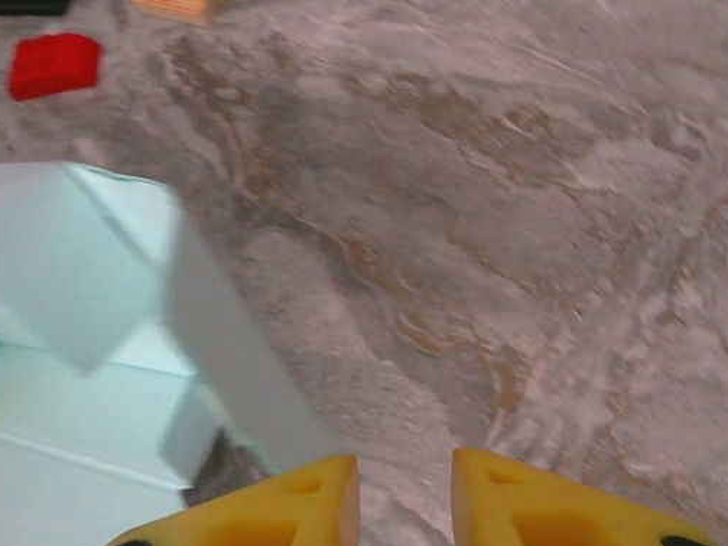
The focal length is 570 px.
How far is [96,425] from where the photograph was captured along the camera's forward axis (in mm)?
225

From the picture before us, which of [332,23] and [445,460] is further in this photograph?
[332,23]

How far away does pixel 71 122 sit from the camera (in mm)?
381

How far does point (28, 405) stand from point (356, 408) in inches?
5.52

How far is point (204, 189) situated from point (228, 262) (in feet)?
0.164

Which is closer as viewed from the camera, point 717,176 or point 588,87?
point 717,176

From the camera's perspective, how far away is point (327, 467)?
0.086m

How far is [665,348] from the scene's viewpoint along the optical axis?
24.6 centimetres

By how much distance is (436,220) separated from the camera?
0.293 m

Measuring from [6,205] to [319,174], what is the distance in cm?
19.5

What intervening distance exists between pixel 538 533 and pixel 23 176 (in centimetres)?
14.2

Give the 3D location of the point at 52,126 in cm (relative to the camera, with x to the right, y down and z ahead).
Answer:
(-20.6, -9.8, 38.4)

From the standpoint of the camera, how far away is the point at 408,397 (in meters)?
0.272

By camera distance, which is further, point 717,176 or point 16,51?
point 16,51

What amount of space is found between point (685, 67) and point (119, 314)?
0.947 ft

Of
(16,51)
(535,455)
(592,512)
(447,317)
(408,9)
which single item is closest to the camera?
(592,512)

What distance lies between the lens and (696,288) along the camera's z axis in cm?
25.0

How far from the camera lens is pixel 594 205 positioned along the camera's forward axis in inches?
10.75

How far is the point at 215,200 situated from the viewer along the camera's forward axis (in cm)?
33.3

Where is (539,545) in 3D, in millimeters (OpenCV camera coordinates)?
(23, 35, 72)

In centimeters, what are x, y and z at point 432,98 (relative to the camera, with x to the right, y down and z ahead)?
(3.9, -9.8, 31.4)

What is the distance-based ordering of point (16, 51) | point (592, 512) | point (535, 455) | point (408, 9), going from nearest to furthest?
point (592, 512) → point (535, 455) → point (408, 9) → point (16, 51)
